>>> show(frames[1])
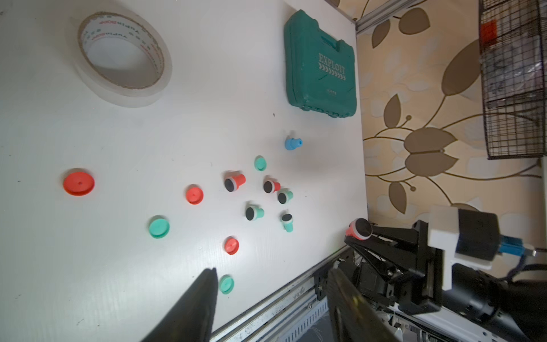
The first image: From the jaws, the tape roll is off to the left as seen in the photo.
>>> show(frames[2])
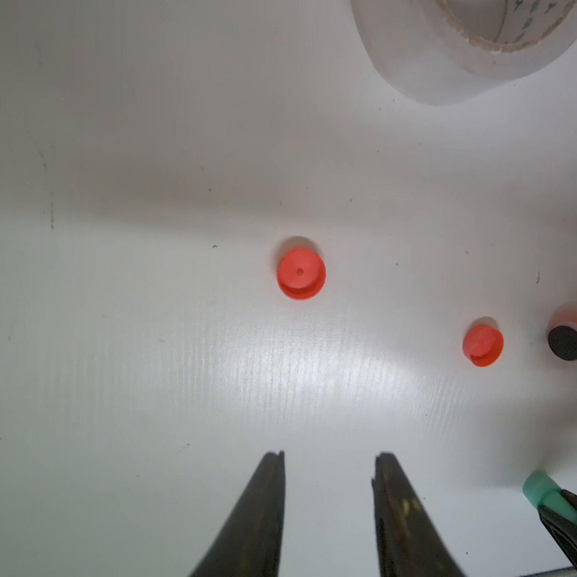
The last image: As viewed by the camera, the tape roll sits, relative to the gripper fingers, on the right.
